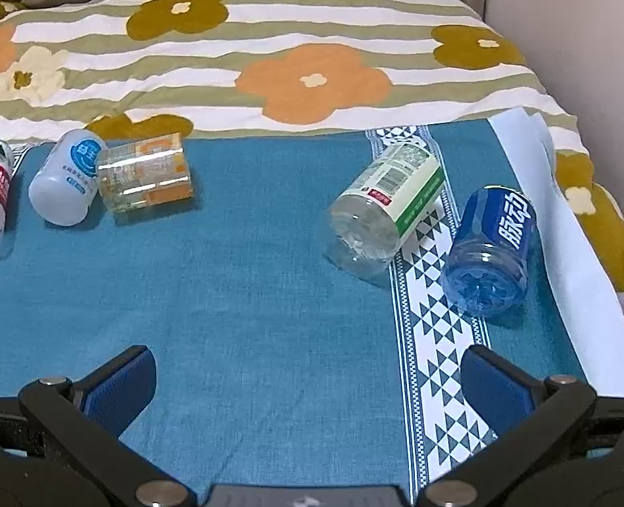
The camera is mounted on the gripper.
<question>Roughly how far is point (96, 95) from point (610, 221) in the actual scene?
(A) 301 centimetres (B) 51 centimetres (C) 92 centimetres (D) 167 centimetres</question>
<answer>C</answer>
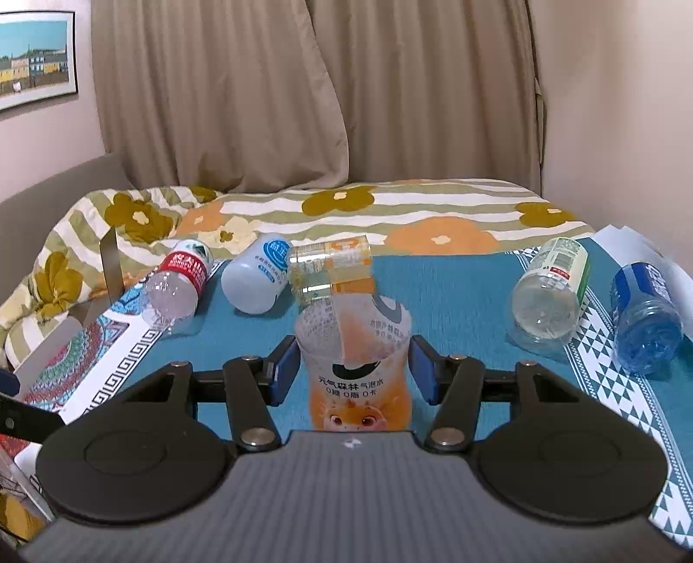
<question>Roughly how far is point (370, 373) from point (348, 46) in the actual scene?
(A) 205 centimetres (B) 306 centimetres (C) 137 centimetres (D) 457 centimetres</question>
<answer>C</answer>
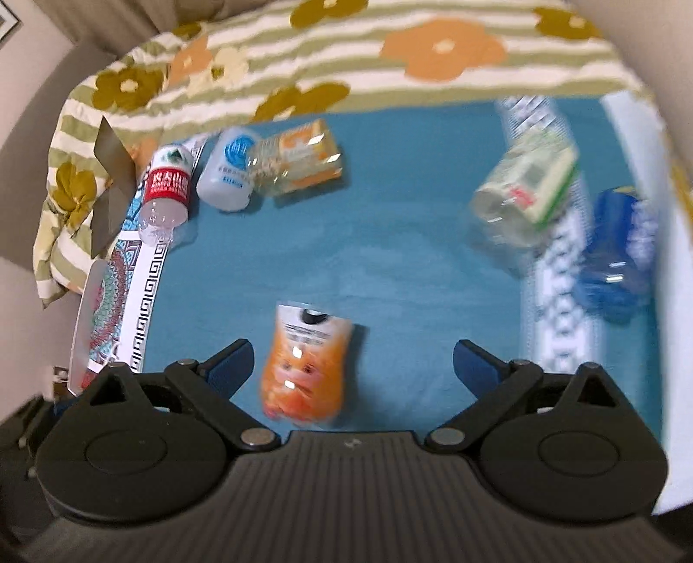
<question>Roughly how far is point (237, 24) from point (451, 175) in the actual scene?
(A) 172 centimetres (B) 110 centimetres</question>
<answer>B</answer>
